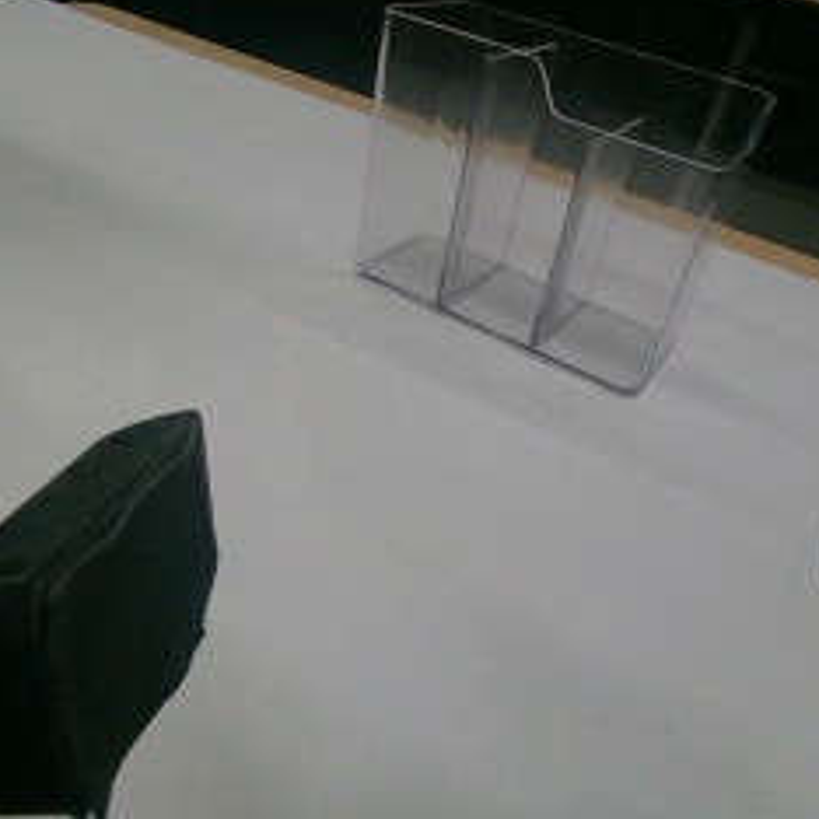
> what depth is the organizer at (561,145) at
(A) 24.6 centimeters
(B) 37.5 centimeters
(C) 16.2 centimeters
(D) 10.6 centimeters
(A)
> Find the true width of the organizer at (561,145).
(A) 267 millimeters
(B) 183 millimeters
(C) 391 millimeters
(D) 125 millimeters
(D)
